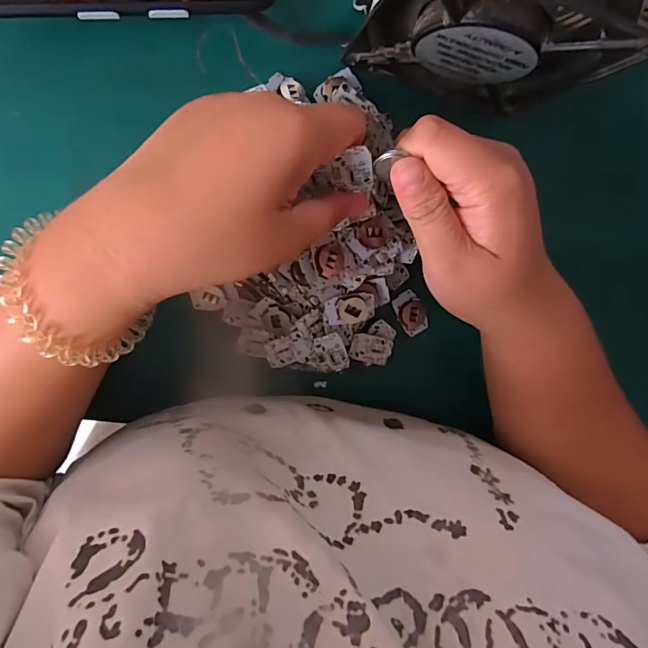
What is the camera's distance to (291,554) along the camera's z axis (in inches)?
7.27

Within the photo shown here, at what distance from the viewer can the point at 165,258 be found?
0.541ft

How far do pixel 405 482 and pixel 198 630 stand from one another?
0.374 ft

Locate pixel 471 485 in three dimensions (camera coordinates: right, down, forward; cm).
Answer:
(6.8, 7.5, 23.7)

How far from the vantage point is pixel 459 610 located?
0.193m

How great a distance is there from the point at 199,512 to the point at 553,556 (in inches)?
5.82

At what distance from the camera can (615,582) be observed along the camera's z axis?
0.216 m

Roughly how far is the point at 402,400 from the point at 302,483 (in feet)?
0.583

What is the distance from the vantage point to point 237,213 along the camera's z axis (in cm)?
16.6

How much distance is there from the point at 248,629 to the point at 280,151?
16.8cm

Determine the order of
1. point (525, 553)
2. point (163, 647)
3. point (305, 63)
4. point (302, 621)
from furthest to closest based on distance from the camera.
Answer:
point (305, 63) → point (525, 553) → point (302, 621) → point (163, 647)

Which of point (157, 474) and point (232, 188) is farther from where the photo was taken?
point (157, 474)

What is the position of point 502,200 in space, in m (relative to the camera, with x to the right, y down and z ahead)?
(0.073, -0.053, 0.195)

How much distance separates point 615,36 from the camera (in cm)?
20.2

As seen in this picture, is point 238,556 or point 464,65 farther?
point 464,65

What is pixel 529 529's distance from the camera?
219 mm

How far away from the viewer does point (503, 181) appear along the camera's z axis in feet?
0.631

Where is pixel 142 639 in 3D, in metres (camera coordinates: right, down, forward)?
(-0.057, 0.095, 0.147)

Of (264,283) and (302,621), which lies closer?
(302,621)

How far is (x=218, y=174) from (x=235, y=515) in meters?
0.133

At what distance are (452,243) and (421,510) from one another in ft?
0.399

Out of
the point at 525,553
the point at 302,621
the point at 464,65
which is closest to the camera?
the point at 302,621

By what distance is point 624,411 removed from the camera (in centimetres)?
29.4
